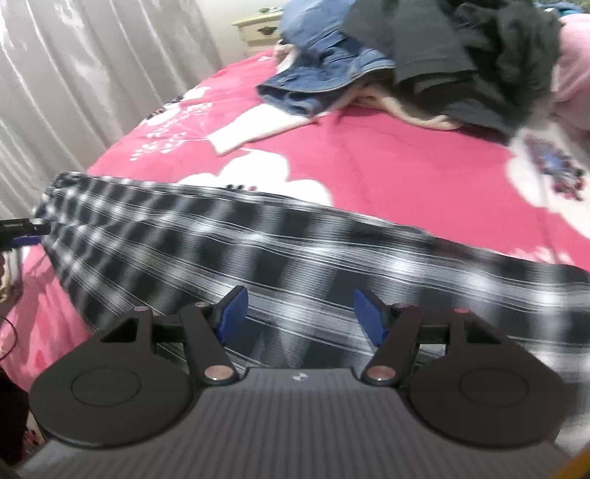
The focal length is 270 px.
Find the distance between pixel (280, 361) and pixel (429, 62). Use centimeters. Digits only.
=> 32
Find the distance between pixel (363, 9) and pixel (335, 62). Use centimeters. Digits only.
=> 9
Find the distance between pixel (228, 180) and pixel (193, 114). Use centimeters. Digits only.
=> 25
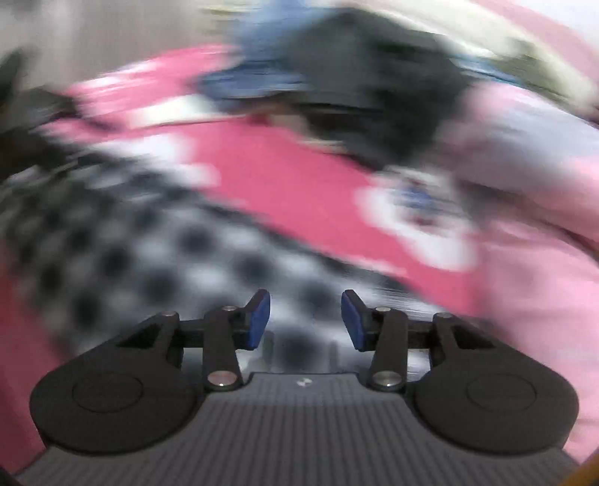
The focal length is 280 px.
Find the distance between pixel (429, 152) and pixel (393, 266). Use centimeters. Digits only.
=> 21
Find the distance between pixel (166, 68) and pixel (186, 264). Use centimeters. Digits only.
=> 54
Find the distance between pixel (257, 90) and pixel (179, 278). Use centimeters. Digits only.
=> 31
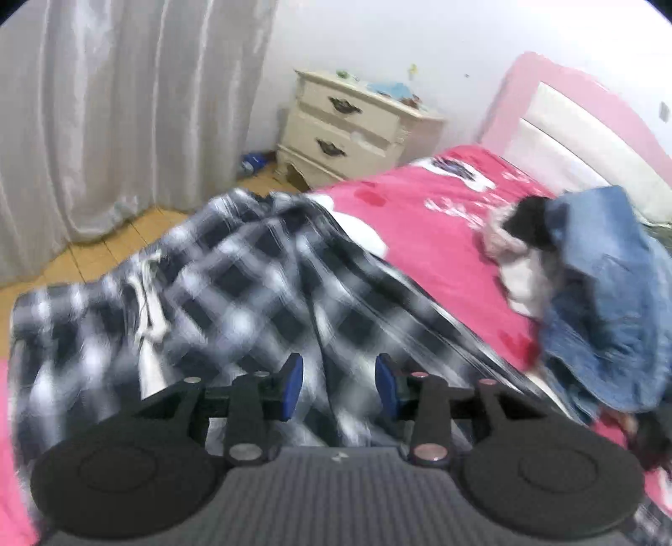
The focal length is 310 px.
Find the distance between pixel (510, 142) and pixel (339, 164). Use centimeters. Digits only.
=> 70
Find the distance between pixel (377, 429) and pixel (326, 502). Use centimeters. Digits only.
=> 17
Find the distance between pixel (293, 91) and pixel (347, 85). Use centimeters. Digits only.
=> 34
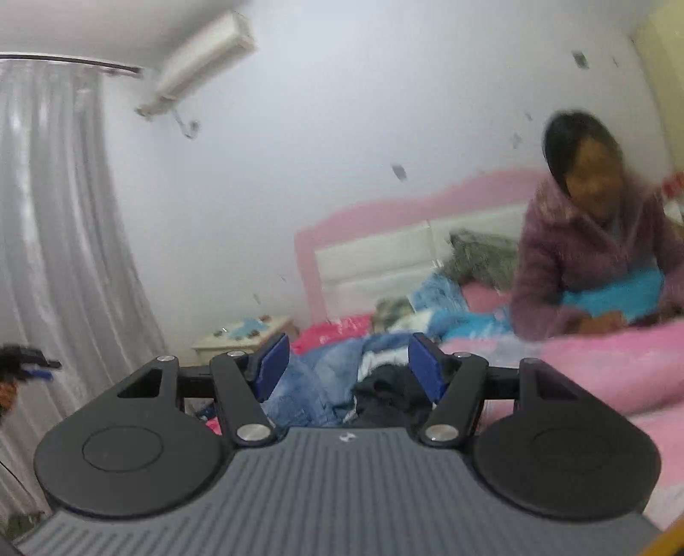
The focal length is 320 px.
Find the distance between pixel (490, 69) and pixel (317, 208). Use centimeters. Digits only.
=> 114
Find the distance between pixel (312, 392) and pixel (590, 248). Use centimeters. Digits only.
=> 74
Find the distance between pixel (137, 114) and pixel (406, 27). Use centimeters. Digits only.
=> 178
